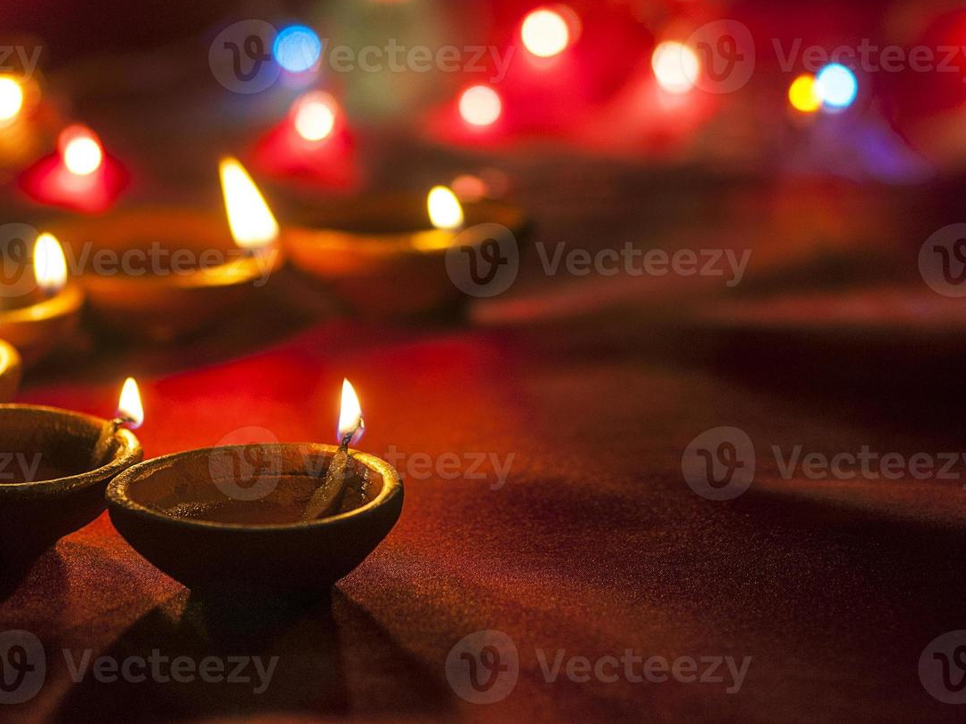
camera-to-surface at 53,176 distance: 80.4cm
the burning wick near 340,459 z distance from camera: 46.5cm
measured distance the surface at 543,510 to the surface at 53,176: 35.4cm
closer: the oil lamp flame near 245,208 or the surface at 487,464: the surface at 487,464
the surface at 454,554 distance from lens: 48.2cm
the surface at 543,510 distance from viewpoint: 50.8cm
direct distance the burning wick near 340,459–the oil lamp flame near 245,208: 19.7cm
